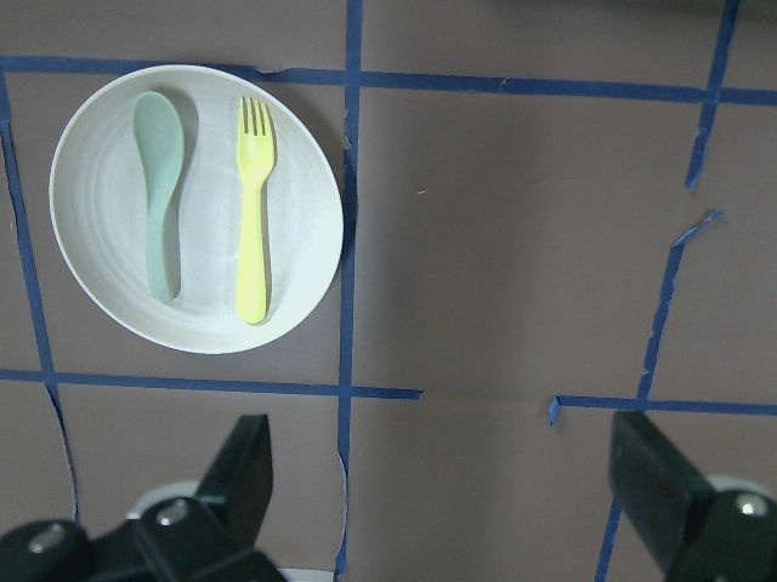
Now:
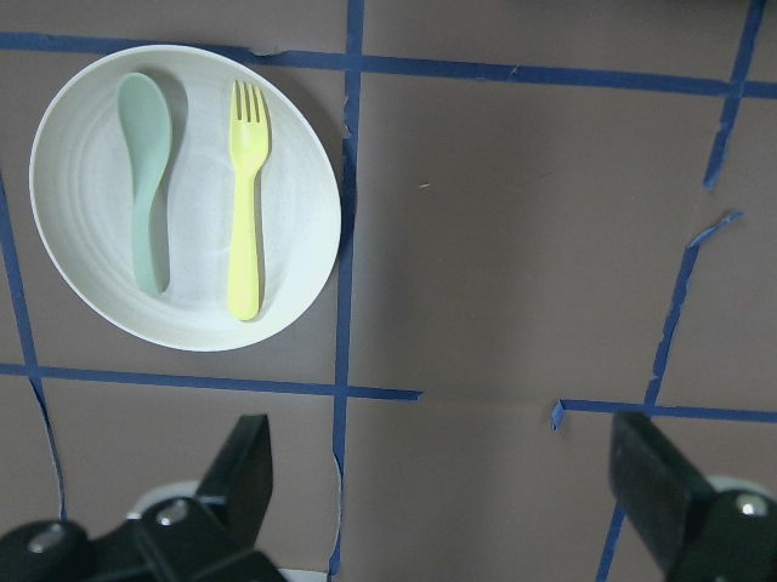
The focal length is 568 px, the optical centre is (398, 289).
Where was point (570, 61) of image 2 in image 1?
[555, 73]
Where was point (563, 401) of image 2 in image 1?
[559, 398]
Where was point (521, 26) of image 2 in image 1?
[508, 41]
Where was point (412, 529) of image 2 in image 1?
[416, 527]
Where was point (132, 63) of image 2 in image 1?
[147, 82]
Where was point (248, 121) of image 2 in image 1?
[254, 135]
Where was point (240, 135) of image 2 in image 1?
[247, 147]
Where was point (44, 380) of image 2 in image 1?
[60, 385]
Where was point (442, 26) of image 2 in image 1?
[435, 42]
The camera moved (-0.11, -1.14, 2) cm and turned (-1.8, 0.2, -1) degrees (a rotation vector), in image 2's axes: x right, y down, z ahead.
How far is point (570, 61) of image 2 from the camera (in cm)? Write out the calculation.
Same point in image 1: (555, 73)
Lens distortion: small
Corrected for the turn = (555, 73) rotated by (1.8, -0.2, 1) degrees = (559, 55)
Parallax in x = 559 − 570 = -11 px
Pixels from centre = 559 − 398 = 161 px
Depth = (focal length × move right − pixels from centre × move ahead) / parallax = (568 × (-0.11) − 161 × 2) / (-11) = (-62.48 − 322) / (-11) = -384.48 / (-11) = 35.0 cm
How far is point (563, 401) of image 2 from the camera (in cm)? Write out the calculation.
Same point in image 1: (559, 398)
Lens distortion: small
Corrected for the turn = (559, 398) rotated by (1.8, -0.2, 1) degrees = (554, 382)
Parallax in y = 382 − 401 = -19 px
Pixels from centre = 382 − 289 = 93 px
Depth = (focal length × move down − pixels from centre × move ahead) / parallax = (568 × (-1.14) − 93 × 2) / (-19) = (-647.52 − 186) / (-19) = -833.52 / (-19) = 43.9 cm
